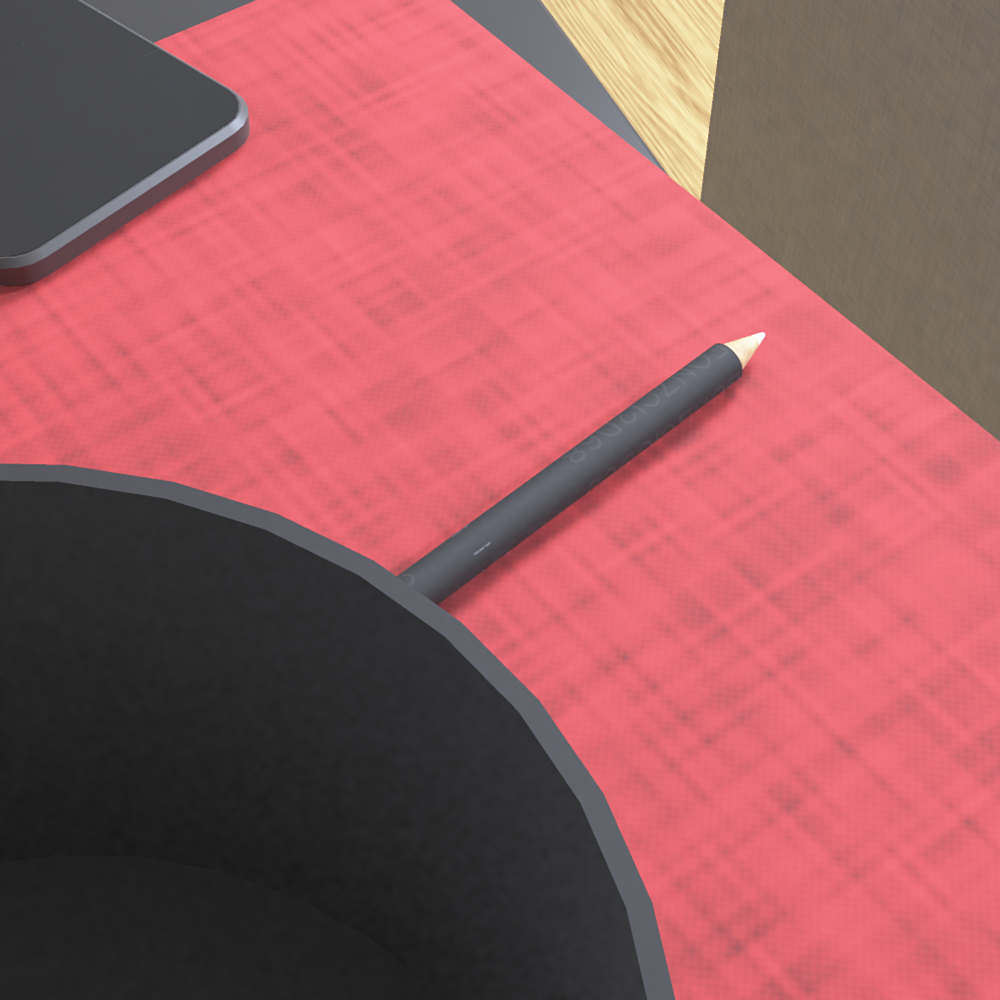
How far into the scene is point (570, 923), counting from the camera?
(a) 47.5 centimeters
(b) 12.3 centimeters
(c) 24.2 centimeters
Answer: c
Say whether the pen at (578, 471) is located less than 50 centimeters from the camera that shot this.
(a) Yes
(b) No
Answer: a
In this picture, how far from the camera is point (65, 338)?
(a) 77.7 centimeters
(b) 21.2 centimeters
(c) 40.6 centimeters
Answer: c
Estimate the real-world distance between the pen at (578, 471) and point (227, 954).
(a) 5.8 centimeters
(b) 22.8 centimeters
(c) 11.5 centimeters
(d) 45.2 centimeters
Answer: c
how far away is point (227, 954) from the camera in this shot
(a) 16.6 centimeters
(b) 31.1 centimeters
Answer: b
